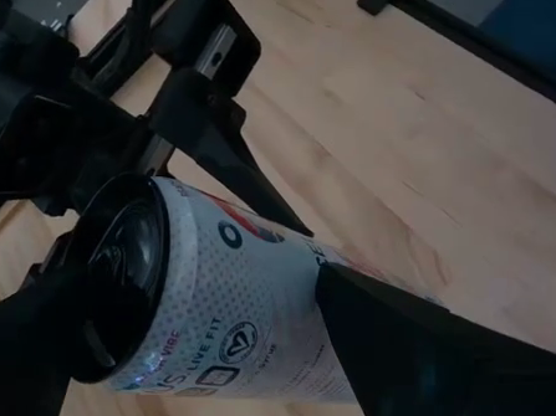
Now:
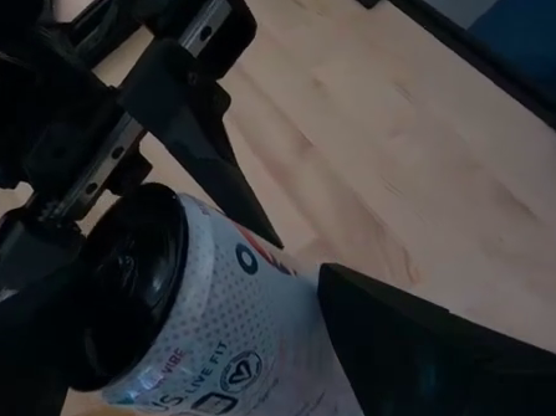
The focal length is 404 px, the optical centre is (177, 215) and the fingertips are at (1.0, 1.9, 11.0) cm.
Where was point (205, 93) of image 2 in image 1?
[224, 111]
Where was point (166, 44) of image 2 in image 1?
[184, 72]
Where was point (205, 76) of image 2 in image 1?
[222, 96]
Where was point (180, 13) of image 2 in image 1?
[192, 44]
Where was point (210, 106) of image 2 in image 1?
[229, 121]
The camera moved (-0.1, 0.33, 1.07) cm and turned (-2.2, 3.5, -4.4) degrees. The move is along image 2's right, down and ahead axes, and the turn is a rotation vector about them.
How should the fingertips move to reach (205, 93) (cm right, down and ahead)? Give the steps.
In image 1: (224, 111)
Lens distortion: small
With the camera's turn undone = (224, 111) rotated by (2.2, -3.5, 4.4) degrees = (208, 98)
Disparity in y = 98 - 93 = 5 px, too small to triangulate
Depth by eye ~ 16.3 cm
Right of the camera = (x - centre x) * depth / focal length = (205 - 177) * 16.3 / 404 = 1.1 cm
Down from the camera = (y - centre y) * depth / focal length = (93 - 215) * 16.3 / 404 = -4.9 cm
From the fingertips = (right, down, depth) - fingertips = (1.1, -4.9, 16.3) - (1.0, 1.9, 11.0) = (0.1, -6.8, 5.3) cm
Would closing now pinch that exact spot? no
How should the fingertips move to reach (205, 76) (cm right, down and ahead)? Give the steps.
In image 1: (222, 96)
Lens distortion: small
With the camera's turn undone = (222, 96) rotated by (2.2, -3.5, 4.4) degrees = (207, 83)
Disparity in y = 83 - 76 = 7 px, too small to triangulate
Depth by eye ~ 16.1 cm
Right of the camera = (x - centre x) * depth / focal length = (205 - 177) * 16.1 / 404 = 1.1 cm
Down from the camera = (y - centre y) * depth / focal length = (76 - 215) * 16.1 / 404 = -5.5 cm
From the fingertips = (right, down, depth) - fingertips = (1.1, -5.5, 16.1) - (1.0, 1.9, 11.0) = (0.1, -7.4, 5.1) cm
Would closing now pinch that exact spot? no
